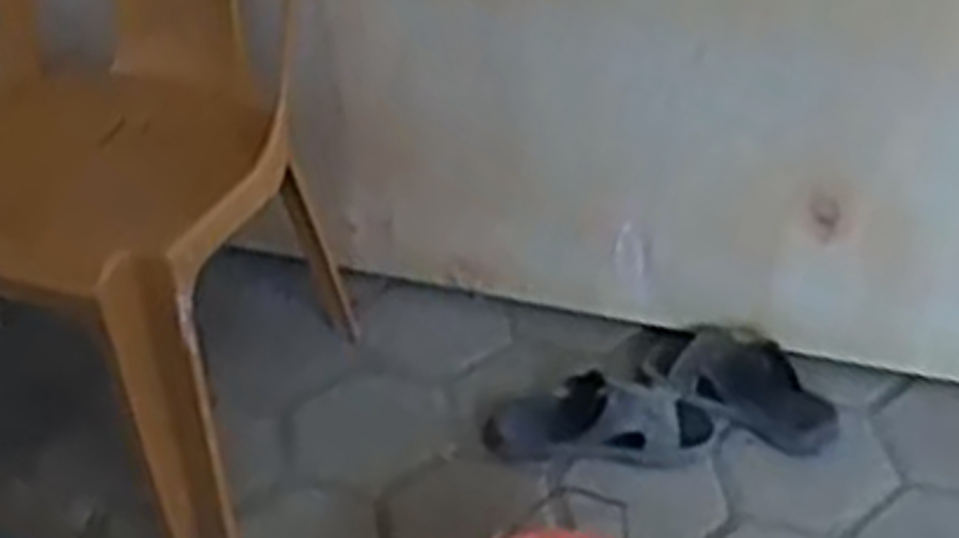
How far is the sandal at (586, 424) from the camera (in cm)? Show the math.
Edge pixels: (484, 419), (720, 425)
Actual size ≈ 28.5 cm
Apparent size = sqrt((720 - 484)^2 + (425 - 419)^2) = 236 px
Focal length ≈ 1600 px
Distance = focal length * actual size / apparent size = 1600 * 28.5 / 236 = 193.2 cm
